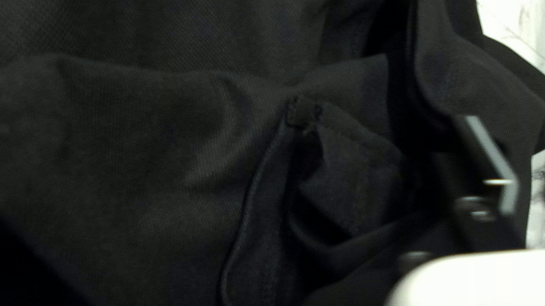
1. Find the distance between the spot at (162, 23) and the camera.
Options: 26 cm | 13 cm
13 cm
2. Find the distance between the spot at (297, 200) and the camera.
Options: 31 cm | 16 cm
16 cm
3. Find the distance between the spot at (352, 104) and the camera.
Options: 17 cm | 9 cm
17 cm
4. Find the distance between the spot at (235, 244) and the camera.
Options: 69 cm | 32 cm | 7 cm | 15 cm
15 cm
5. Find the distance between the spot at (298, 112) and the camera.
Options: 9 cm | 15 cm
15 cm
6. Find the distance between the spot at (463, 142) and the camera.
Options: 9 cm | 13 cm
13 cm
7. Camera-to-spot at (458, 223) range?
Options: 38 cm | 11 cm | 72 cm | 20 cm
11 cm
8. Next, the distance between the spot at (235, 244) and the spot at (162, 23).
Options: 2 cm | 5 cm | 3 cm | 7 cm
7 cm
